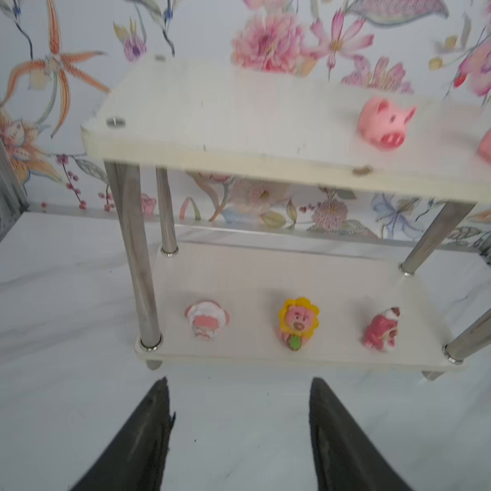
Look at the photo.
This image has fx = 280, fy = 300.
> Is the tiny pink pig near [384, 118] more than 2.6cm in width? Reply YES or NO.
YES
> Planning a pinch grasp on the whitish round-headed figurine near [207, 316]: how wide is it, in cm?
4.6cm
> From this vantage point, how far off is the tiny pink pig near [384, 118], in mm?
204mm
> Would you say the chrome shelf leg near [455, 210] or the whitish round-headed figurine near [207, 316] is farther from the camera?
the chrome shelf leg
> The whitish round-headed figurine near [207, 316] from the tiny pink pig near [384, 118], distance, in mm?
275mm
